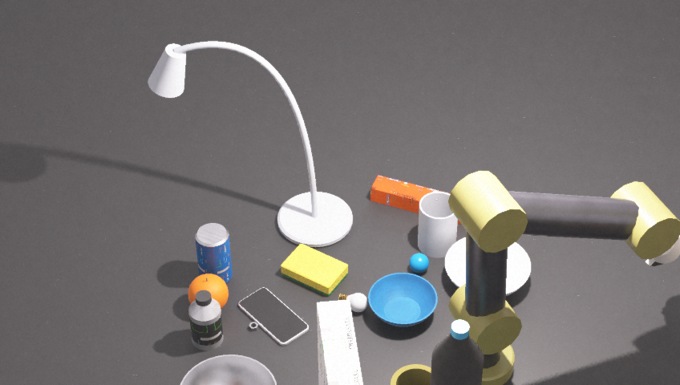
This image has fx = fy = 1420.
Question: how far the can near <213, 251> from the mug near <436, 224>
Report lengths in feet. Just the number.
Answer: 1.5

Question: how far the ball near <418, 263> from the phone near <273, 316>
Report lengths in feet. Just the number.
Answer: 1.0

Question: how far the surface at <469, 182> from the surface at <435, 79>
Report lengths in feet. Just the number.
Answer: 3.1

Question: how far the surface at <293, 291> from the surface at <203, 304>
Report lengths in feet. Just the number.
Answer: 0.8

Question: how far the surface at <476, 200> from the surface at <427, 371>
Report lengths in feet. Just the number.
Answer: 1.4

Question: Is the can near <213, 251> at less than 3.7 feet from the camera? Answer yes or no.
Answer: No

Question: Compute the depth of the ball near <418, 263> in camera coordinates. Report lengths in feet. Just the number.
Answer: 9.3

